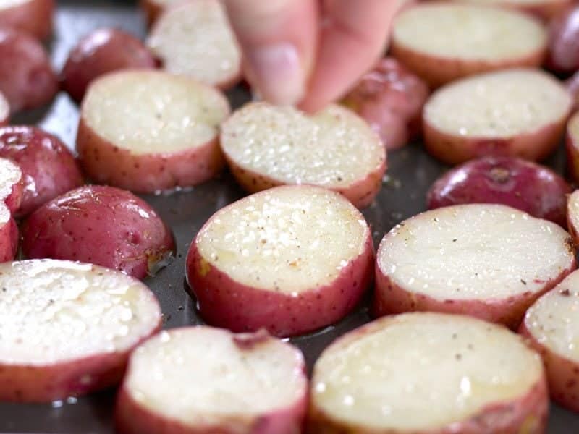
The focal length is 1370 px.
**Question:** I'm about to grab the halved red potato at pixel <281, 261>. How wide is it?
**Answer:** It measures about 4.6 cm.

**Question:** how far the seasoned potato half at pixel <470, 262> from the halved red potato at pixel <281, 261>
**Answer:** ~4.8 cm

**Question:** The seasoned potato half at pixel <470, 262>, length end to end?
**Answer:** 5.0 cm or so.

